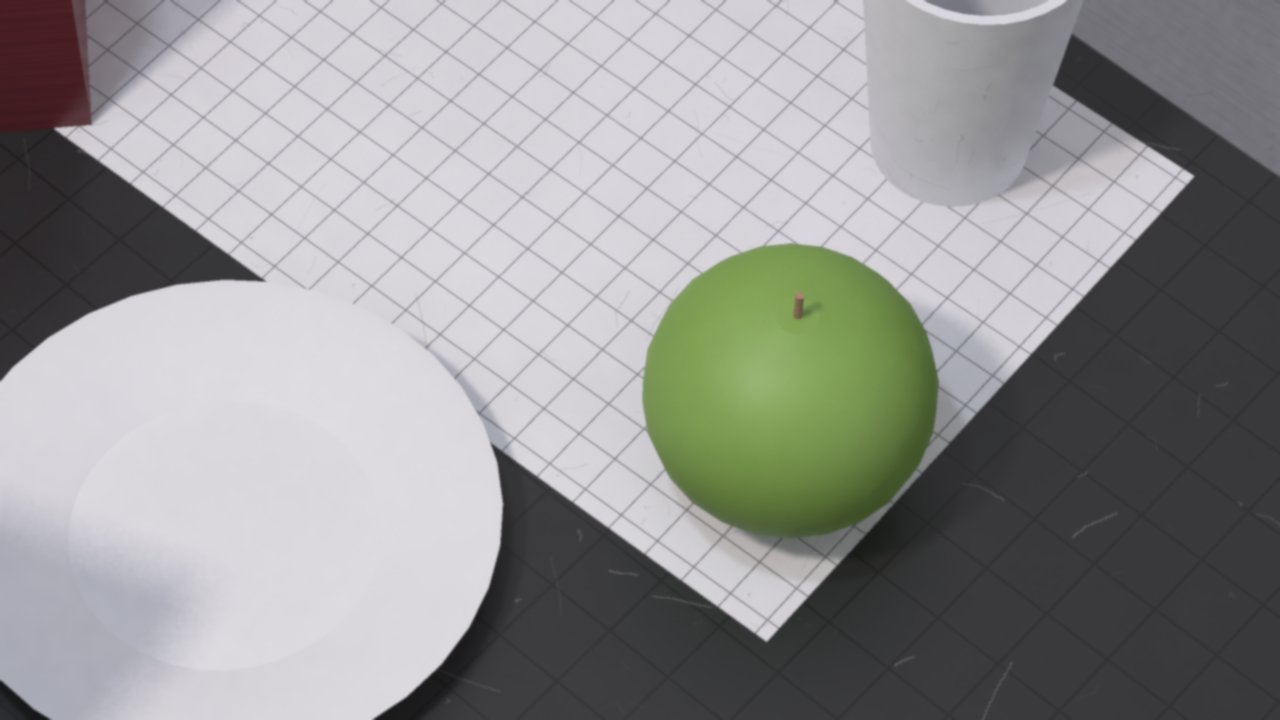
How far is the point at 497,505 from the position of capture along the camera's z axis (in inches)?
44.16

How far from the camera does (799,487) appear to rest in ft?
3.558

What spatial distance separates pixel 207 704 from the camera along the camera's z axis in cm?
109.1

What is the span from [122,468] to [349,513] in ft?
0.221

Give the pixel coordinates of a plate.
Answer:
(237, 510)

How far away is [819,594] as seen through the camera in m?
1.127

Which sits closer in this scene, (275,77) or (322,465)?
(322,465)

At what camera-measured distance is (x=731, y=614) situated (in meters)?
1.122

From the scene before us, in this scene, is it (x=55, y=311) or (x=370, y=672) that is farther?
(x=55, y=311)

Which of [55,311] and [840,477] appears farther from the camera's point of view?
[55,311]

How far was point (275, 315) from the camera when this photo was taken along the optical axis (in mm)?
1157

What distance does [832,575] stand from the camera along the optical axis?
44.49 inches

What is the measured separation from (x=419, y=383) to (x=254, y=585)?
7.7cm

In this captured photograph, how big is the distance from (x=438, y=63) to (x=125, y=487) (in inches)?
7.04

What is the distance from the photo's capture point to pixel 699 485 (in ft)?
3.602

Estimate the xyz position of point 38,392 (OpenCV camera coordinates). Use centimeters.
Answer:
(-17.4, 0.9, 114.1)

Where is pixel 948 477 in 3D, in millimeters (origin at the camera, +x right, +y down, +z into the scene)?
(90, 34, 1149)

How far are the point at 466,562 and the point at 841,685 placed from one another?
0.365ft
